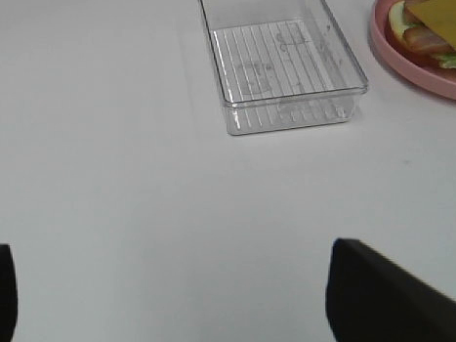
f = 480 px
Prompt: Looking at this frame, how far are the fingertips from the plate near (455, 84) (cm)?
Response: 44.9 cm

